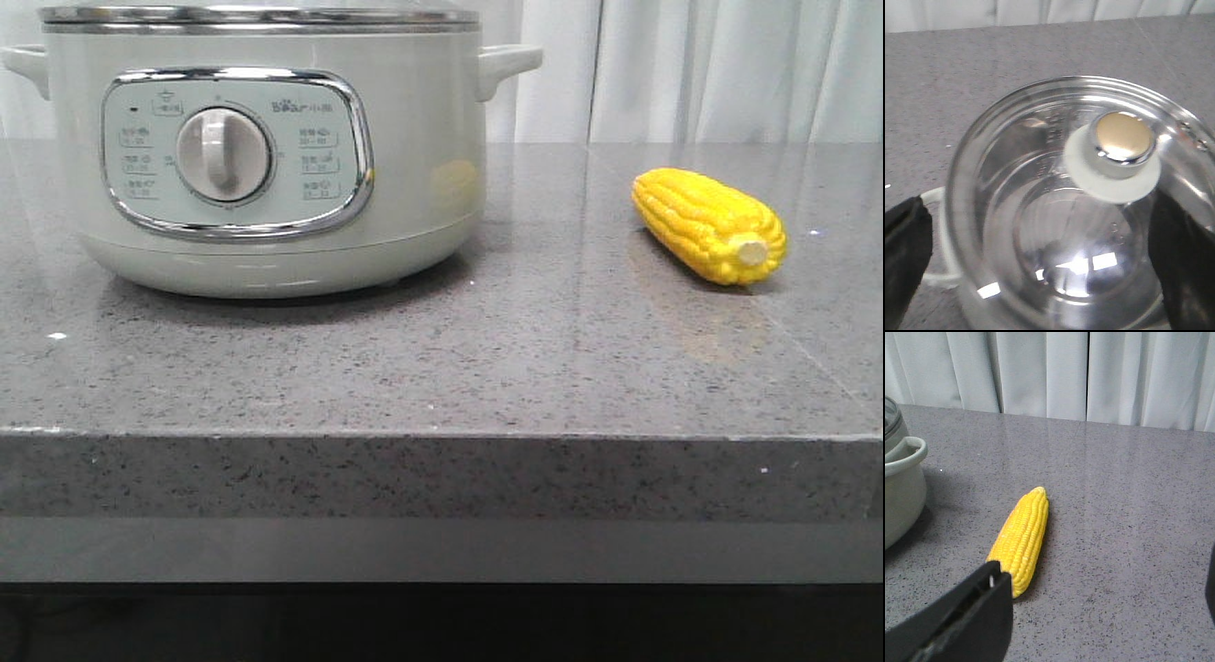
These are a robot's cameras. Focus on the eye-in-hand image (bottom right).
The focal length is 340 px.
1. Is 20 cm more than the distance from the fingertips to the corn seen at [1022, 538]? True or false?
False.
